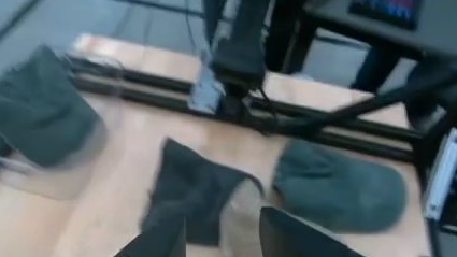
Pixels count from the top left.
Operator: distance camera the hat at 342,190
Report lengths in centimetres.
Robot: 54.8
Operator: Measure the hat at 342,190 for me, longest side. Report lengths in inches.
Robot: 8.3
